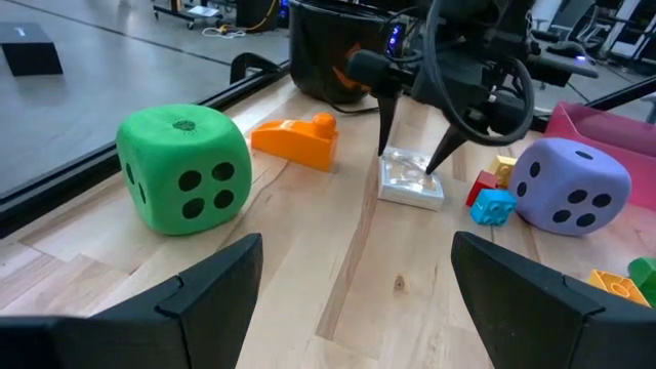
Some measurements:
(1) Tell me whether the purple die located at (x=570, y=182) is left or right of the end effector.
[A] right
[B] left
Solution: A
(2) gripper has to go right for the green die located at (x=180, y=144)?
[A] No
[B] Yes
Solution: A
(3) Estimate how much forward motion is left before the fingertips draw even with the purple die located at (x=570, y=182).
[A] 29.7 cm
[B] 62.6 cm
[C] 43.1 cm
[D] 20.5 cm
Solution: D
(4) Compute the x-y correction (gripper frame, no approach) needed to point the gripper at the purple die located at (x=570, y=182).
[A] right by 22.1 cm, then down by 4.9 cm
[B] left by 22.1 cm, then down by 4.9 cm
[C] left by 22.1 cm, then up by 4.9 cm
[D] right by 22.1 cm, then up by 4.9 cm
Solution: A
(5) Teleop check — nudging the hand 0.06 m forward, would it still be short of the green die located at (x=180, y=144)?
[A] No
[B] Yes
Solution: B
